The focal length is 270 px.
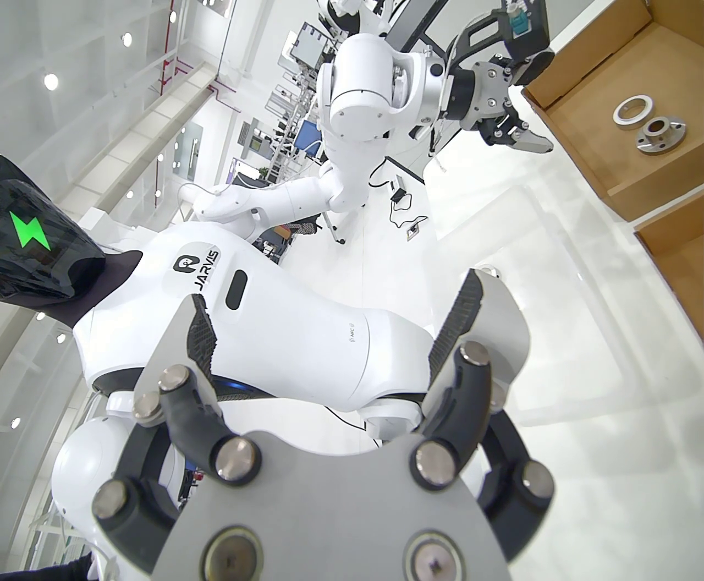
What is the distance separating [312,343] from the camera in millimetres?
454

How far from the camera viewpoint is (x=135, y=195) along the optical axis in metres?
4.964

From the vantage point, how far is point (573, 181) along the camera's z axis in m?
0.384

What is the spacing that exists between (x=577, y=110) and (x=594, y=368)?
1.406ft

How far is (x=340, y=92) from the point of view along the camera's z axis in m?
0.299

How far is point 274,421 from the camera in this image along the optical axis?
107.38 inches

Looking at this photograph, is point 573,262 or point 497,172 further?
point 497,172

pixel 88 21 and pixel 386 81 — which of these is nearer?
pixel 386 81

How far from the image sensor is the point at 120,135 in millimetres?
4482

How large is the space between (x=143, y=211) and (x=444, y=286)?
6.481 meters

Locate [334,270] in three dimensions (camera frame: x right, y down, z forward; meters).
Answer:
(-0.053, -0.144, 3.150)

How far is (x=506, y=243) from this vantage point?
0.455 m

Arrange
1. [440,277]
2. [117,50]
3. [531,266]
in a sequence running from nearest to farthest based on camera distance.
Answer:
[531,266], [440,277], [117,50]

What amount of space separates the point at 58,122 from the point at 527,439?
5.907 m

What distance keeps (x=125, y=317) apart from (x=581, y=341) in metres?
0.599

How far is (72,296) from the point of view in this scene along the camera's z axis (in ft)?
1.275

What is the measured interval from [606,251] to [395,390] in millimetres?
388

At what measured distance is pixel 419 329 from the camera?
589 millimetres

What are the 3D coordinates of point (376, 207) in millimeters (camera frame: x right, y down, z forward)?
(393, -778, 2708)

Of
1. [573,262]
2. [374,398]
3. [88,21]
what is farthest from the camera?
[88,21]

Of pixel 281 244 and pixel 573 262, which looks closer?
pixel 573 262

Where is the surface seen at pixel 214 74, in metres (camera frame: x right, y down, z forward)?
(-2.481, -4.248, 5.175)

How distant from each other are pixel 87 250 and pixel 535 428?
683 mm
